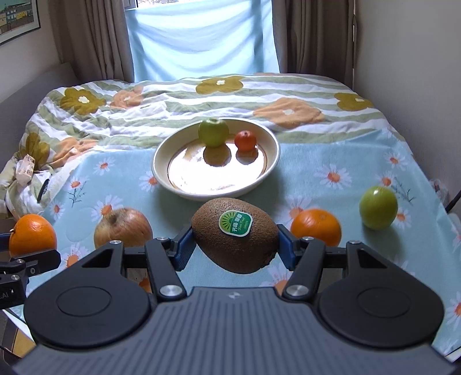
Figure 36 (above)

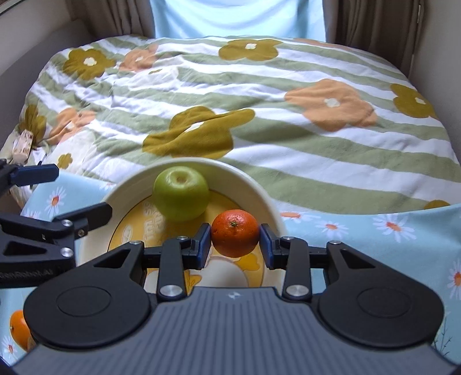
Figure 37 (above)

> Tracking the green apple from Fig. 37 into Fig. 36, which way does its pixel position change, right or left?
right
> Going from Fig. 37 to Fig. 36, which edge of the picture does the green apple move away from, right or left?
left
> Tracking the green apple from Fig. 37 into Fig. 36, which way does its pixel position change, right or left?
right
